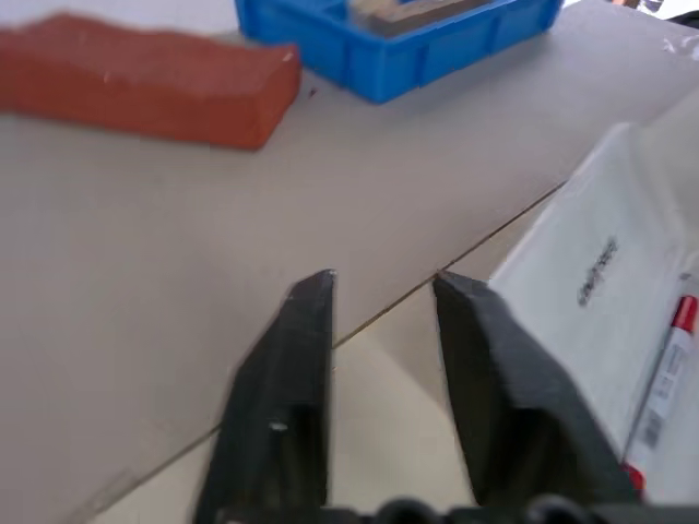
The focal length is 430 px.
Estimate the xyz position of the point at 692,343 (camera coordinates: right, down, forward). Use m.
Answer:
(0.181, 0.041, 0.222)

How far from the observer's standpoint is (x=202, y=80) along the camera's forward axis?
0.32m

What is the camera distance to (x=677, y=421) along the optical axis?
19.3 centimetres

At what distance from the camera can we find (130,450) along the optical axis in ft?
0.61

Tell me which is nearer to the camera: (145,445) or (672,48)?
(145,445)

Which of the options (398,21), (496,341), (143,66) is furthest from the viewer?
(398,21)

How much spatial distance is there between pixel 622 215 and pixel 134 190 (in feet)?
1.01

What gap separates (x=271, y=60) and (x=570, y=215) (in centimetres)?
27.0

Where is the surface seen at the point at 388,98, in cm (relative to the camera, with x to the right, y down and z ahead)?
(3.7, -15.3, 39.8)

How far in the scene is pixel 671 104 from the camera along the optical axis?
42.4 cm

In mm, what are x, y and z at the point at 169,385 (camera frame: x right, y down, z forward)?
(-86, 59, 207)

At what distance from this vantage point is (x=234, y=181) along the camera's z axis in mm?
315

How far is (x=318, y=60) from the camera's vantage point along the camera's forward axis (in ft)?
1.36

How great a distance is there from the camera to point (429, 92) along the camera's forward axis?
41.7 centimetres

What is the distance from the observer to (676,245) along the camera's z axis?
0.26 metres

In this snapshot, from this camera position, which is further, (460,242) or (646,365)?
(460,242)

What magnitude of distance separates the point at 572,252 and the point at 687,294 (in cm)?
10.5

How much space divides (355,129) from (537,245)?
231 mm

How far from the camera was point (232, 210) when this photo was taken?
293 millimetres

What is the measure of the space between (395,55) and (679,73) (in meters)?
0.36

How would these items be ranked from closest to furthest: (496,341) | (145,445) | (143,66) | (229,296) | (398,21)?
(496,341) < (145,445) < (229,296) < (143,66) < (398,21)

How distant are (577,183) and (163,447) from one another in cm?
22.3

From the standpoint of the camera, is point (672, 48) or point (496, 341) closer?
point (496, 341)
